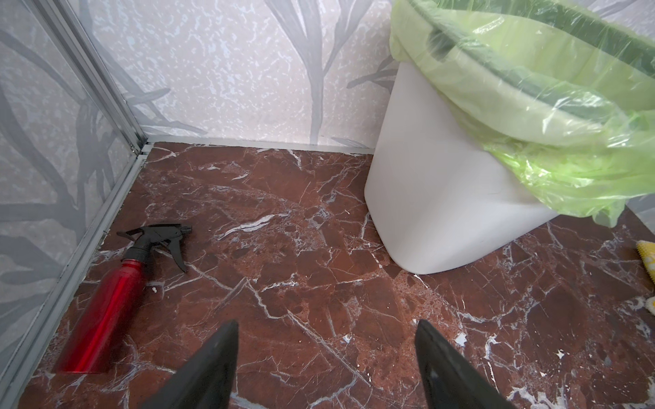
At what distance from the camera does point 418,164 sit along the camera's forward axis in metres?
0.266

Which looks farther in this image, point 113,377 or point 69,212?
point 69,212

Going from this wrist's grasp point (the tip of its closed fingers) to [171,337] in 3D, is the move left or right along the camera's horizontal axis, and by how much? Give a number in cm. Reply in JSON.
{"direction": "left", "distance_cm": 20.0}

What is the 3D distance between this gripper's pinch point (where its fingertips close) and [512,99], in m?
0.168

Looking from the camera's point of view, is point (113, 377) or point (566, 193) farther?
point (113, 377)

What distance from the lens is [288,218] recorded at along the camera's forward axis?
419mm

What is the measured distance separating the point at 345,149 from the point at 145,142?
17.51 inches

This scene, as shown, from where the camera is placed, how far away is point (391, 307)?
1.162ft

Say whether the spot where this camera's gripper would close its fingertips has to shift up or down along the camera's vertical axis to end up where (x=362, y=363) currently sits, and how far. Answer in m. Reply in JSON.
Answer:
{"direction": "down", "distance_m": 0.150}

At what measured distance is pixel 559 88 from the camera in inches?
5.22

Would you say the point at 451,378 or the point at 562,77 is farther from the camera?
the point at 562,77

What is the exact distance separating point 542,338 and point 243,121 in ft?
2.151

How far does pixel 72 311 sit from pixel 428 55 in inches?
19.59

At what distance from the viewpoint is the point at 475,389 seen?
0.060 m

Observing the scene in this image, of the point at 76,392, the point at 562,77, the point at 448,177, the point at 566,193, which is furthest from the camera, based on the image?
the point at 562,77

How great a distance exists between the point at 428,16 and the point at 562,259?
0.517m

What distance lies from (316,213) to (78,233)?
410 mm

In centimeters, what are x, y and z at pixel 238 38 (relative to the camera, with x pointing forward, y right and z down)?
(38.8, -14.8, -26.1)

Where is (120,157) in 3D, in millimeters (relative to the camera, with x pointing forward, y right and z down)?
(481, -431, -90)

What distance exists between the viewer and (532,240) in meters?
0.463

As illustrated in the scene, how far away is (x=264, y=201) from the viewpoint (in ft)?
1.418

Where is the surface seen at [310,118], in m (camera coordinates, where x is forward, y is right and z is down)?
(0.514, -0.034, -0.178)

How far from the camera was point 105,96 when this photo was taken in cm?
41.1

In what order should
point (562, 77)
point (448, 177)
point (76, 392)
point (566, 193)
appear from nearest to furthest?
point (566, 193) → point (448, 177) → point (76, 392) → point (562, 77)

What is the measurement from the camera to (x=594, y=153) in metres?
0.131

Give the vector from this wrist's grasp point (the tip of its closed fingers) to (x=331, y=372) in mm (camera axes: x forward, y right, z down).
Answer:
(205, 7, 155)

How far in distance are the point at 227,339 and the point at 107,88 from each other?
0.537m
